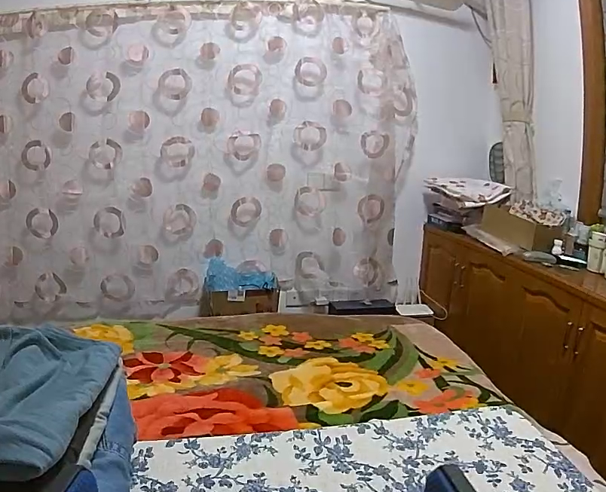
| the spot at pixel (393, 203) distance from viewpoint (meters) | 2.37 |
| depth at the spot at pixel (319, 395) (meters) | 1.13 |
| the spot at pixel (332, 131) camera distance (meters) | 2.25 |
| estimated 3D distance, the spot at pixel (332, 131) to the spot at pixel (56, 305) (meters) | 1.57 |
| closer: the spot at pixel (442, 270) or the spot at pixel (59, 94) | spot at pixel (59, 94) |
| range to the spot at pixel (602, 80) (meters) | 1.74 |
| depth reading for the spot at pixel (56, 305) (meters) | 2.02 |
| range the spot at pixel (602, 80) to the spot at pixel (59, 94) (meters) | 2.44 |
